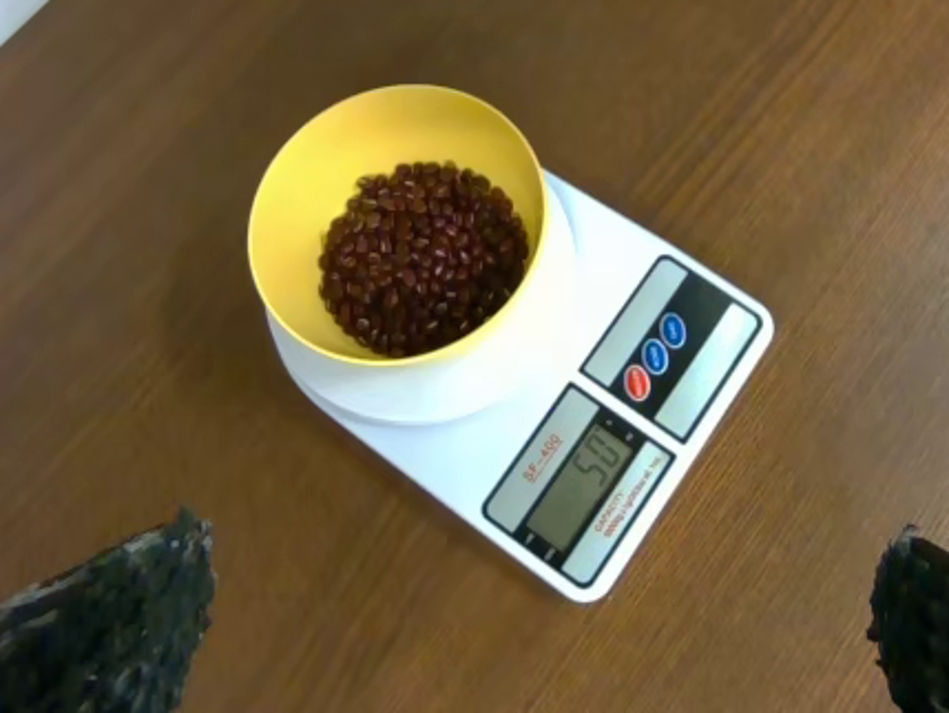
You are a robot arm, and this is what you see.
Q1. How deep is the display at (587, 486) relative to the fingertips, in the gripper's pointing direction? Reply in plain English.
A1. 17.3cm ahead.

Q2. Left or right of the gripper: the display at (587, 486)? Reply in plain English.
A2. Right, as far as I can tell.

